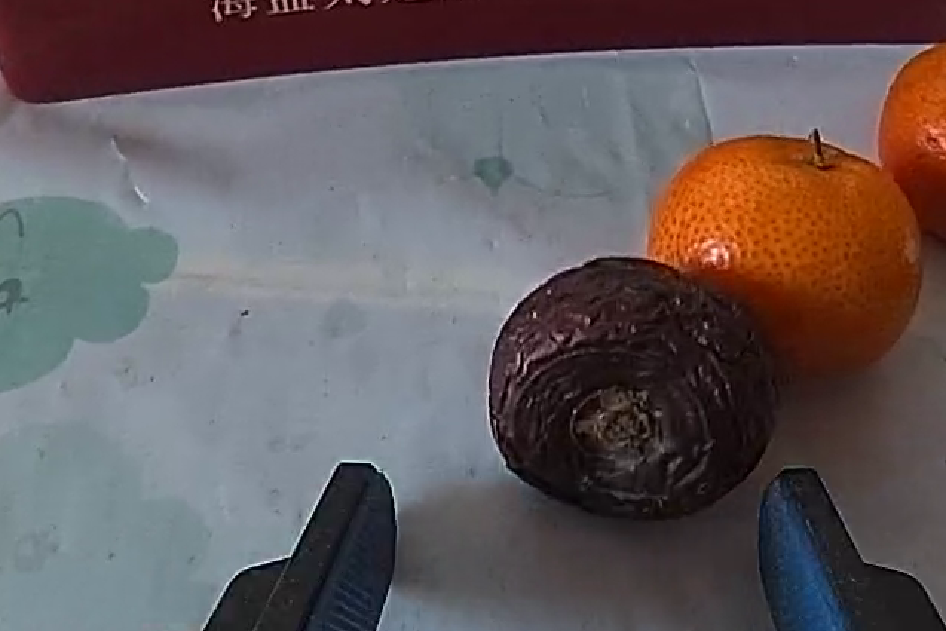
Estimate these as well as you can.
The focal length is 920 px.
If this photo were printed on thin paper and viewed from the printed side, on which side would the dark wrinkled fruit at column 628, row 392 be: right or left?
Right.
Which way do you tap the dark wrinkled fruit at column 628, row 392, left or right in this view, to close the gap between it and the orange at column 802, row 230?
Right.
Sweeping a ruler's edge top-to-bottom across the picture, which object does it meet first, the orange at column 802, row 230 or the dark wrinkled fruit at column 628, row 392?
The orange.
